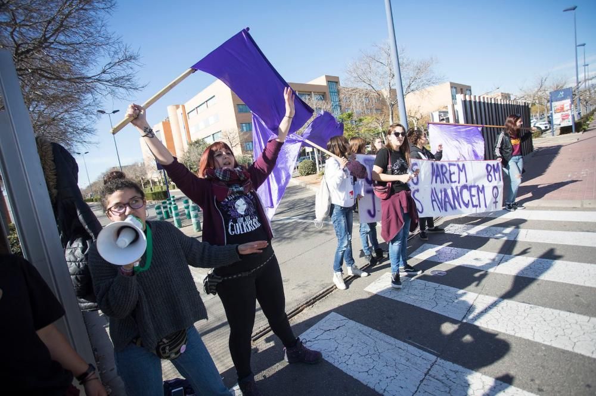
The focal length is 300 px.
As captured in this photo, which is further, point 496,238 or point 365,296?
point 496,238

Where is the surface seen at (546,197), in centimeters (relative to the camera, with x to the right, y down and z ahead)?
(560, -1, 679)

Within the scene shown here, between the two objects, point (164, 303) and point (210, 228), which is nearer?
point (164, 303)

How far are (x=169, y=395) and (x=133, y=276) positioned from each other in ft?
3.18

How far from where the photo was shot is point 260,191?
370 centimetres

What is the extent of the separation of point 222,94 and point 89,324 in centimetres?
5029

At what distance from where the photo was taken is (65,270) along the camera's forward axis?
1.88 meters

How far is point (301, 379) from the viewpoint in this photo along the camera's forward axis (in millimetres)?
2490

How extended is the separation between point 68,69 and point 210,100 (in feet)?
157

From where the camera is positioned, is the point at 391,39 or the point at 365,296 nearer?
the point at 365,296

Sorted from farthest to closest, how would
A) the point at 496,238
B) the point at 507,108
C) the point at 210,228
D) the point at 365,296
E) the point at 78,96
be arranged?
the point at 507,108, the point at 78,96, the point at 496,238, the point at 365,296, the point at 210,228

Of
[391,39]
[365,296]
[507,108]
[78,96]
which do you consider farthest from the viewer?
[507,108]

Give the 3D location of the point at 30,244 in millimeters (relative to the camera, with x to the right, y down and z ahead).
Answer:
(-1598, 278, 1798)

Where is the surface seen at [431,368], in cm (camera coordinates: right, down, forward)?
(107, 137, 242)

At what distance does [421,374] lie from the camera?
7.80 feet

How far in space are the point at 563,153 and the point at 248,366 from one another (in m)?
16.3

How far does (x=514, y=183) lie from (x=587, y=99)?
210ft

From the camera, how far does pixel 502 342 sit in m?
2.58

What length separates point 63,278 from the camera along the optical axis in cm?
187

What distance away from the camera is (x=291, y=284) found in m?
4.41

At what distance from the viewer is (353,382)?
2385 mm

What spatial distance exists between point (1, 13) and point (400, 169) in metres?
8.10

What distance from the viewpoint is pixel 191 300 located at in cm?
179
